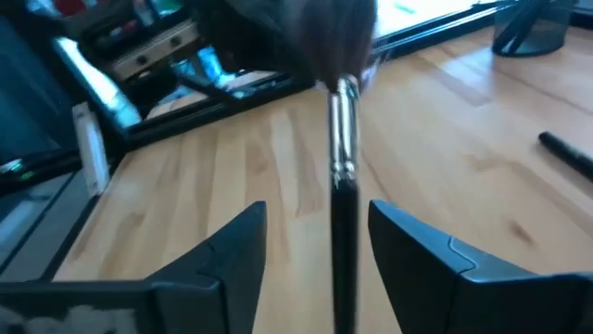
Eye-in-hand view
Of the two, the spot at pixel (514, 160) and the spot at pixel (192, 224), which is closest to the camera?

Looking at the spot at pixel (514, 160) and the spot at pixel (192, 224), the camera sits closer to the spot at pixel (514, 160).

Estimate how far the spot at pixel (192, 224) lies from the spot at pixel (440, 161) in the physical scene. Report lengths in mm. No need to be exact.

Measured in 3D, the distance from the spot at pixel (440, 161) to the spot at pixel (192, 224) is 271 mm.

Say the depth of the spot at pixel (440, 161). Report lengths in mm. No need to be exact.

From the lens, the spot at pixel (440, 161) is about 297 mm away.

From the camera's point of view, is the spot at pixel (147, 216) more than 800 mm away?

no

